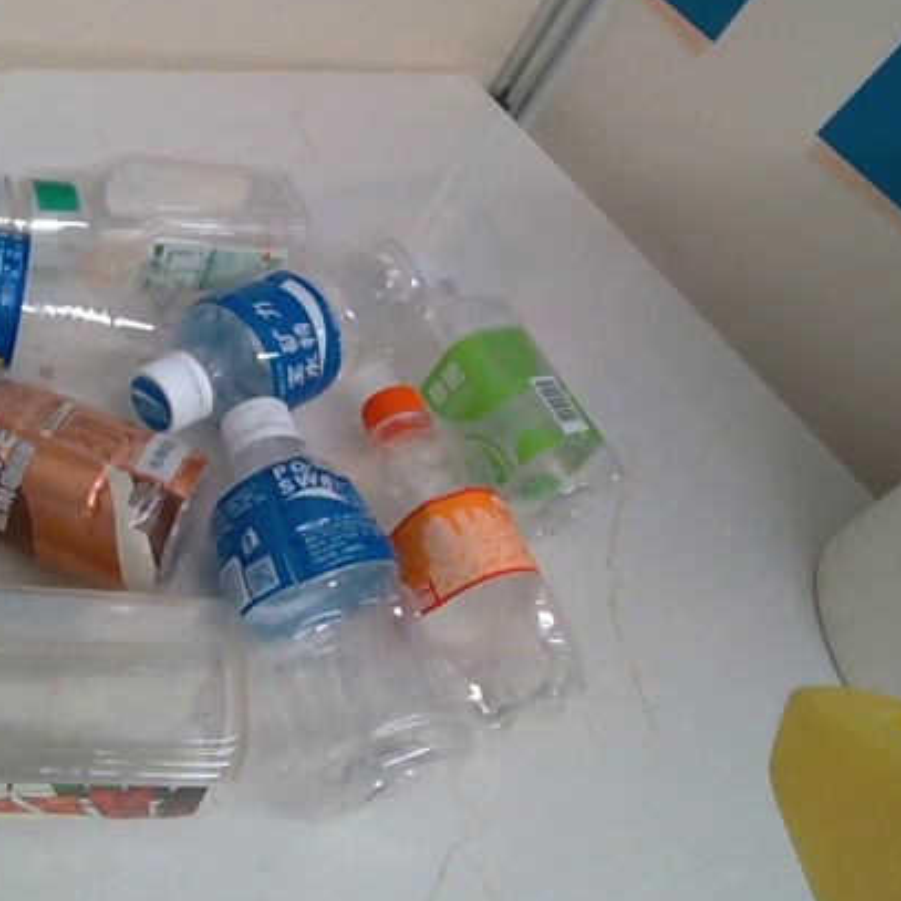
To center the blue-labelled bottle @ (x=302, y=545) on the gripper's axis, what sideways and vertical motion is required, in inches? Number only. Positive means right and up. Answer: (-0.4, -4.2)
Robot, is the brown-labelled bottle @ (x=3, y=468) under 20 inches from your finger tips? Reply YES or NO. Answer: YES.
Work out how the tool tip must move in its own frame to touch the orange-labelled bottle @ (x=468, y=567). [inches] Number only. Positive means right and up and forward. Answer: (+2.1, -5.1, +8.3)
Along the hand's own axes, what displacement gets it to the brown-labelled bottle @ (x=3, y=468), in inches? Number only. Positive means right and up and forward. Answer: (-4.3, -2.8, +7.2)
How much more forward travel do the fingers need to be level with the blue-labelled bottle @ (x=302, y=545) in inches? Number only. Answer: 7.5
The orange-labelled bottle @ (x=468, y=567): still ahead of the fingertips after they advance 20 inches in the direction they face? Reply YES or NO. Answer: NO.
